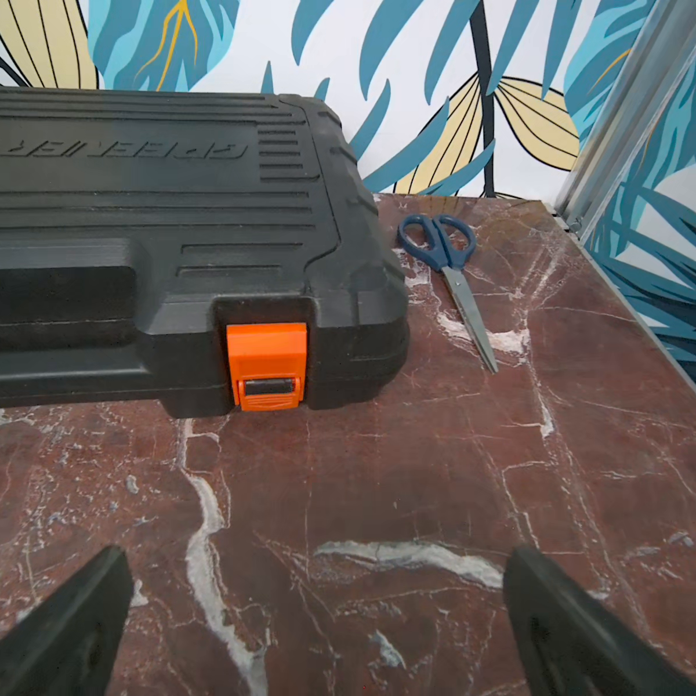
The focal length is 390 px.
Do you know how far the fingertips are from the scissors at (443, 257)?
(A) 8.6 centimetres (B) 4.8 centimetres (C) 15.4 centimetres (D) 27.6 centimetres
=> D
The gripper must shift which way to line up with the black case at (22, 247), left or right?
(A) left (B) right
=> A
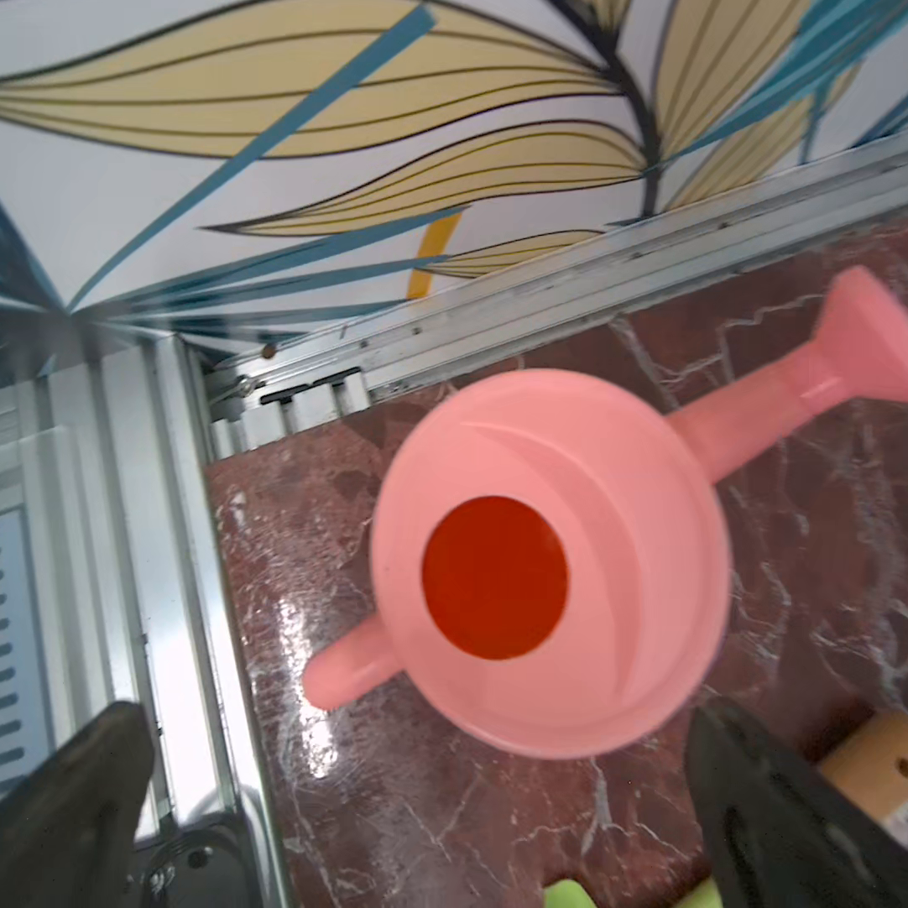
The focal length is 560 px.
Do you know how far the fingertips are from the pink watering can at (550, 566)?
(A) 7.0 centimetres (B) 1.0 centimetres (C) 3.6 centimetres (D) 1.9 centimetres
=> A
